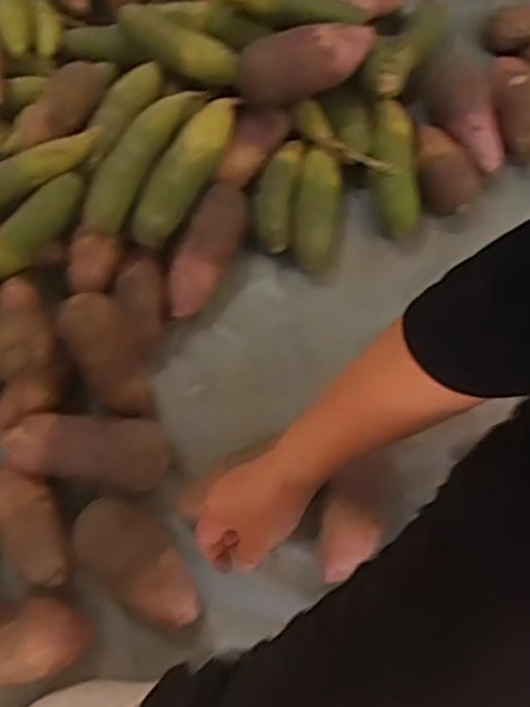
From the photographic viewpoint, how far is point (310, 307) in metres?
0.813

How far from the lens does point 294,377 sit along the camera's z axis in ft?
2.510

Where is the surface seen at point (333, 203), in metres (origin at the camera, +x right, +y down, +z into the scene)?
(0.088, -0.195, 0.853)

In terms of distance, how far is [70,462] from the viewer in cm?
69.2

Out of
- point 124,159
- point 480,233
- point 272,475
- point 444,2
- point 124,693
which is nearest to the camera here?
point 272,475

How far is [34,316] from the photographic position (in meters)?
0.660

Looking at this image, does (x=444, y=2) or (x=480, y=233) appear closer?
(x=480, y=233)

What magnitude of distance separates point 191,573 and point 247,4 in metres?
0.699

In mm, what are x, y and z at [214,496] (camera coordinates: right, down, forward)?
(-40, 111, 525)

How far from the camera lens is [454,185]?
0.846 m

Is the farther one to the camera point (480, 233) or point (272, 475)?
point (480, 233)

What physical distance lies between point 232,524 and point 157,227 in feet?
1.273

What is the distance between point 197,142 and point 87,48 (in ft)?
0.921

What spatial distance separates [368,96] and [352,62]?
2.06 inches

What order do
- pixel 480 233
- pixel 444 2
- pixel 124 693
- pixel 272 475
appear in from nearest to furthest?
1. pixel 272 475
2. pixel 124 693
3. pixel 480 233
4. pixel 444 2

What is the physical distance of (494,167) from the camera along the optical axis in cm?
85.9

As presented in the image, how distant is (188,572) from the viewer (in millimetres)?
675

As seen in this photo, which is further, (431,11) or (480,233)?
(431,11)

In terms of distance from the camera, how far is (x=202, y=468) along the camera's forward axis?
2.441ft

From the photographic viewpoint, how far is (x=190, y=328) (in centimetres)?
81.9

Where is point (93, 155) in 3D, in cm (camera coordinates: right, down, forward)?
(-21.0, -24.3, 77.9)

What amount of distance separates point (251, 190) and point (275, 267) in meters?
0.108

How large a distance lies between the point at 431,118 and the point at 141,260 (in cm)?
45.6
